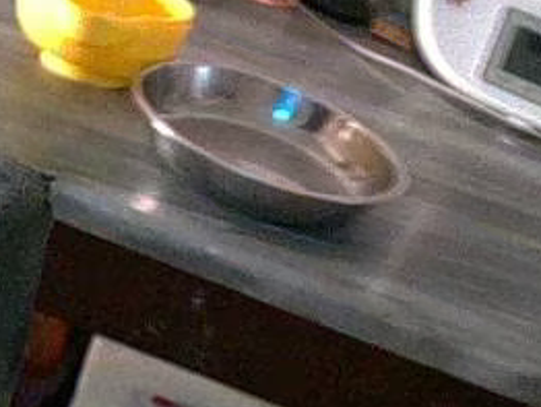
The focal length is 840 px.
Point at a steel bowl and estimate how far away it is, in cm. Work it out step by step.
Pixel: (269, 149)
Edge pixels: (137, 83), (379, 204)
Apparent size = √((379 − 137)² + (204 − 83)²) = 271 px
True size ≈ 14.6 cm
Distance = focal length × true size / apparent size = 840 × 14.6 / 271 = 45.3 cm
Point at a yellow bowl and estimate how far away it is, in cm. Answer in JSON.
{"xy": [104, 21], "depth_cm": 44.7}
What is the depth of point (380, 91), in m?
0.704
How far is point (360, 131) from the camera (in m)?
0.500
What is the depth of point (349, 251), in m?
0.423
